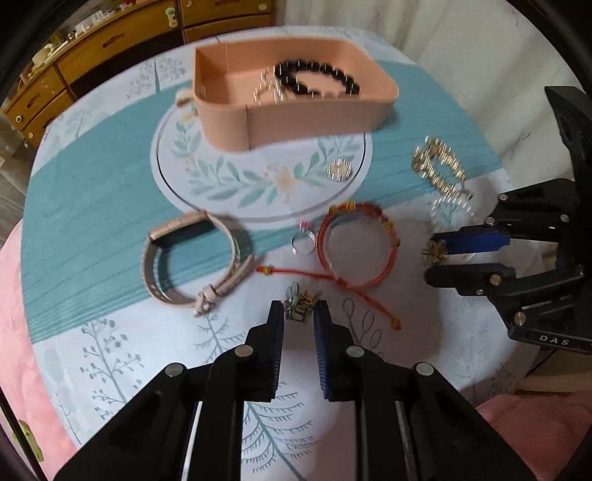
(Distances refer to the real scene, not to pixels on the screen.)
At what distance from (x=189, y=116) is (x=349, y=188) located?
0.17m

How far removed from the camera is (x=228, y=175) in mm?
162

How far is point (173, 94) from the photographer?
182 mm

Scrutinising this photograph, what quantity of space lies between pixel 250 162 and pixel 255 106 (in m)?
0.05

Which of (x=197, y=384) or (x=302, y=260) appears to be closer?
(x=197, y=384)

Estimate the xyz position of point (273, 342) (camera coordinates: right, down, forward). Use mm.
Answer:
(-8, 37, 86)

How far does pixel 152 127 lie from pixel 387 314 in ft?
0.87

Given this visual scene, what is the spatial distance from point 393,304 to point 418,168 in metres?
0.13

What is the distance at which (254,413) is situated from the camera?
12.3 cm

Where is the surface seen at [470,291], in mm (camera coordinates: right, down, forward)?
(103, 24, 103)

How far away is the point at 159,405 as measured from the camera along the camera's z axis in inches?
2.02

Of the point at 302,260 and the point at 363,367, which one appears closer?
the point at 363,367

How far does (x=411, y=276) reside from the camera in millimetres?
158

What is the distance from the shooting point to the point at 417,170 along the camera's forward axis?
18.4 cm

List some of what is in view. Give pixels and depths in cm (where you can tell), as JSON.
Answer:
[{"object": "table", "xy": [111, 333], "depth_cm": 12.2}, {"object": "pink watch", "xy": [196, 259], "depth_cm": 14.4}, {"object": "silver ring", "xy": [303, 242]}, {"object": "gold chain bracelet", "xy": [440, 170]}, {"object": "round brooch", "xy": [339, 170], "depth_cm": 17.1}, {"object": "red cord bracelet", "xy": [357, 246]}]

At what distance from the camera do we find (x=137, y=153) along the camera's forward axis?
160 mm

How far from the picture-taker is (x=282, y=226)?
0.16 m

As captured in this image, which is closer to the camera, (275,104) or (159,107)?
(275,104)
